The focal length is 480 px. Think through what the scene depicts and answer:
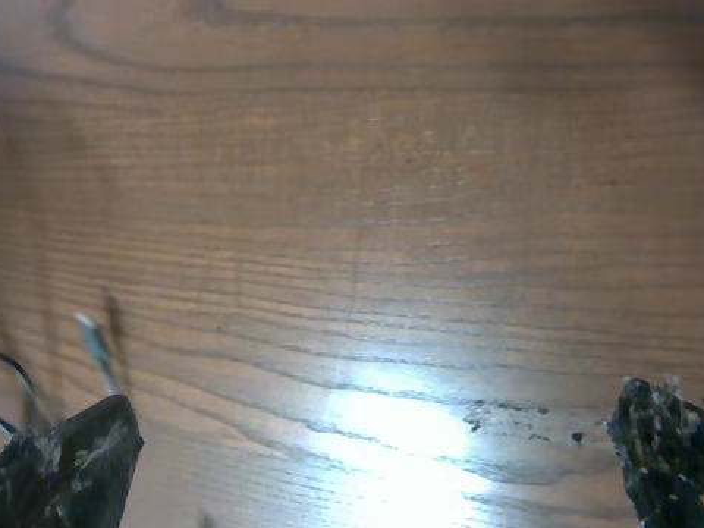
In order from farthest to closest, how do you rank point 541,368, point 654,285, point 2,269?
1. point 2,269
2. point 541,368
3. point 654,285

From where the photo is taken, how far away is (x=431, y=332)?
228 millimetres

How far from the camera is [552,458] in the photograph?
0.21 metres

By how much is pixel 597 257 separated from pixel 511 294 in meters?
0.04

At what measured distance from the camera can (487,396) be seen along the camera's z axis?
222 mm

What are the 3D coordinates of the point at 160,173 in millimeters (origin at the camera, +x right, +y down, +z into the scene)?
(-109, -52, 274)

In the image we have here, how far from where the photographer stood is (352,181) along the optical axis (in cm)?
23.2

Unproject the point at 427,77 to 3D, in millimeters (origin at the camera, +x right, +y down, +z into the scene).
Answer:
(34, -84, 213)

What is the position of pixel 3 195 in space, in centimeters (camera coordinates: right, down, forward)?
(-23.5, -4.6, 32.4)

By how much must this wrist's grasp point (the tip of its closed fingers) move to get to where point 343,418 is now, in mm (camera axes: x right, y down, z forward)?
(-6, 47, 156)

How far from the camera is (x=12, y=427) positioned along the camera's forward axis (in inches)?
13.93

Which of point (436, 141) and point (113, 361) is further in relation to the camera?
point (113, 361)

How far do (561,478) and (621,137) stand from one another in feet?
0.50

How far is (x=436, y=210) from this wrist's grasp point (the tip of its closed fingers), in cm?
14.3

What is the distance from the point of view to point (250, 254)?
259 mm

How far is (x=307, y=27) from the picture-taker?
0.23m

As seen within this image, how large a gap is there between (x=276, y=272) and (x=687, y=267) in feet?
0.61

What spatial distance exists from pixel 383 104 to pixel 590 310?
0.13 m

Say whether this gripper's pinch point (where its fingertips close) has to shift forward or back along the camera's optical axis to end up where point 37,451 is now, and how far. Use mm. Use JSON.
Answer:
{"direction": "back", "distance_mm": 26}

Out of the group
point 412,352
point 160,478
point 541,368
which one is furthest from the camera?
point 160,478

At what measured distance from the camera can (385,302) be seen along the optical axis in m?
0.23

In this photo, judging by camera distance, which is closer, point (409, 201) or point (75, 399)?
point (409, 201)

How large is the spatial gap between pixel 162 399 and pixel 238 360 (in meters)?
0.07

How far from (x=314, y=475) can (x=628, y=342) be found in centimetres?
17.4

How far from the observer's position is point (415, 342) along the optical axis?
0.23 metres

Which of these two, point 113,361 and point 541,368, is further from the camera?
point 113,361

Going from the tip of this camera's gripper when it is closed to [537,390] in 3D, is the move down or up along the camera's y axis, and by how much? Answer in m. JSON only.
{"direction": "down", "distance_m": 0.023}
